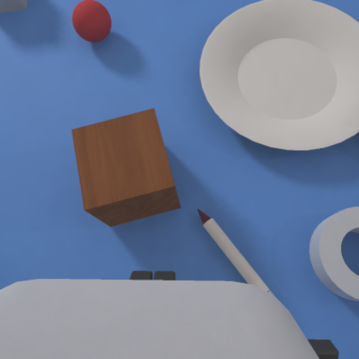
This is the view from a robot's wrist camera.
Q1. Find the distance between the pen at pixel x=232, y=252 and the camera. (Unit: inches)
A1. approx. 8.3 in

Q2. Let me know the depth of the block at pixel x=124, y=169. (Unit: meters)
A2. approx. 0.186 m

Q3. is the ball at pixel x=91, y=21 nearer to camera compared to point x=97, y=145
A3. no

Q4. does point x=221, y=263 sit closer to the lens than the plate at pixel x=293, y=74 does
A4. yes

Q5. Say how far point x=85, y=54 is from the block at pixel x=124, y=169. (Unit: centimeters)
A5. approx. 15.3 cm

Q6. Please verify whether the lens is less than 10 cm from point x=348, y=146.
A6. no

